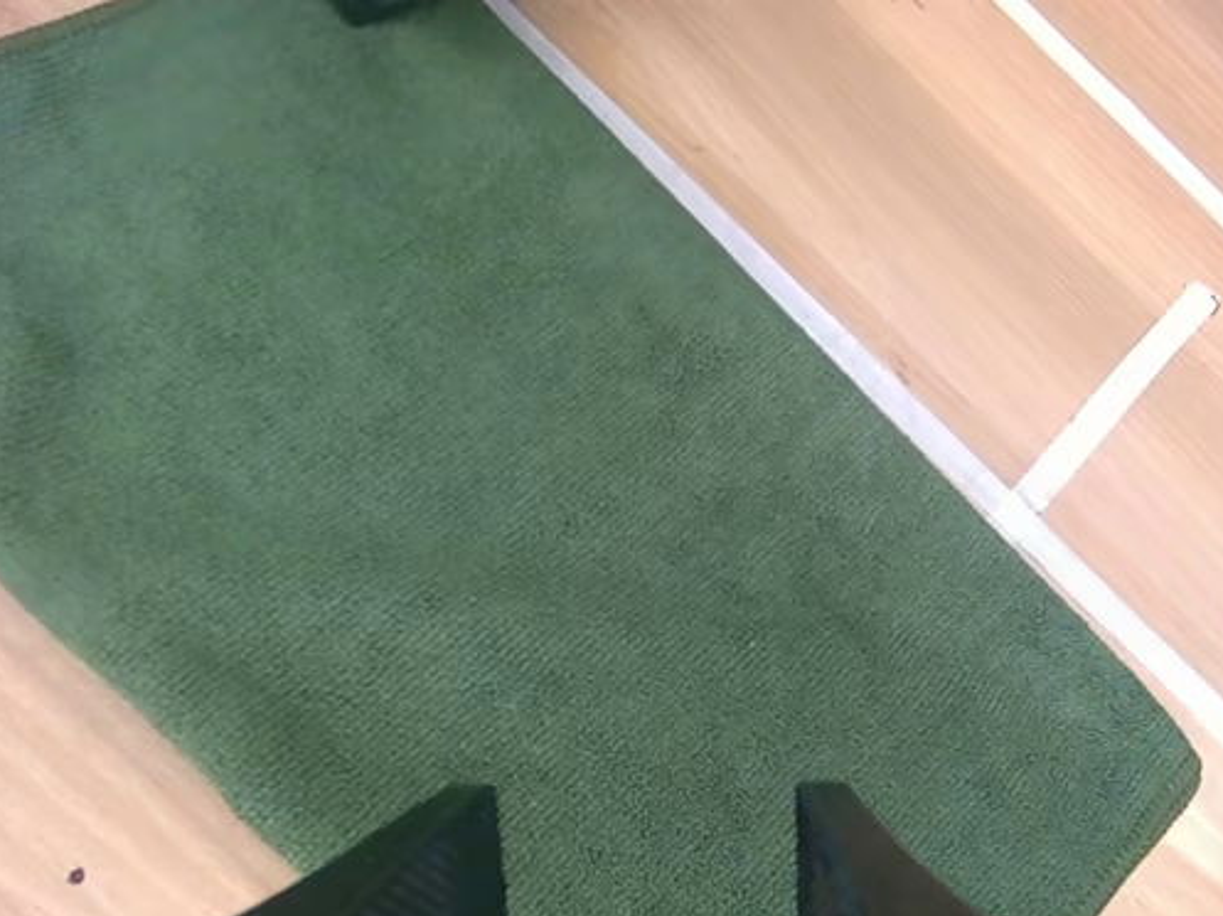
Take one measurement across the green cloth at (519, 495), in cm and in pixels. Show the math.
Real span ~ 19.7 cm
Endpoints: (222, 788), (743, 275)
Span in pixels = sqrt((743 - 222)**2 + (788 - 275)**2) = 731 px
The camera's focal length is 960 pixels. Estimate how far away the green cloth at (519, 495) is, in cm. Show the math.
Distance from the camera = focal length * real span / span in pixels = 960 * 19.7 / 731 = 25.9 cm
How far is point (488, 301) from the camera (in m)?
0.265
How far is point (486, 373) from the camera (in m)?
0.259
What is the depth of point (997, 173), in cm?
33.0
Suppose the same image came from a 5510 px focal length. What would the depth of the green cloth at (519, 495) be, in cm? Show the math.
Distance from the camera = focal length * real span / span in pixels = 5510 * 19.7 / 731 = 148.5 cm
